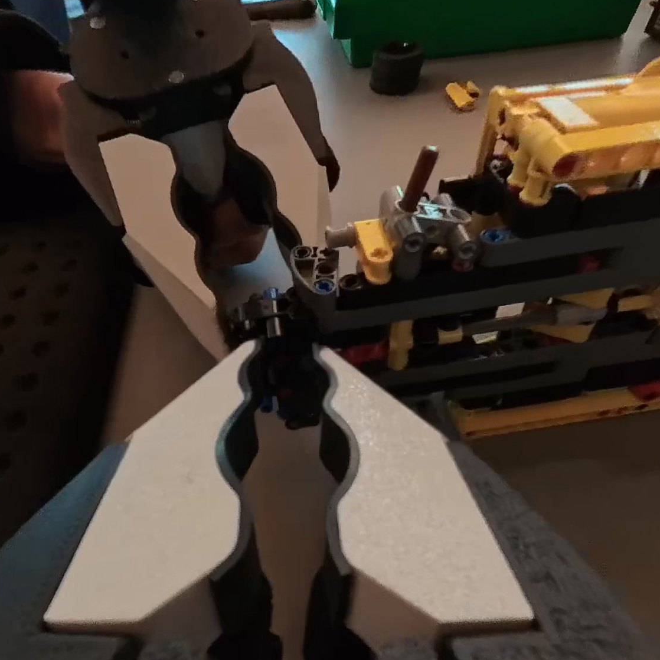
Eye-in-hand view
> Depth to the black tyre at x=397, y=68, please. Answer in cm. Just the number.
44.2
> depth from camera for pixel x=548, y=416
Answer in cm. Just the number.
19.7
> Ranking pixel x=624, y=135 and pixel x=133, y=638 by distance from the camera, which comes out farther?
pixel x=624, y=135
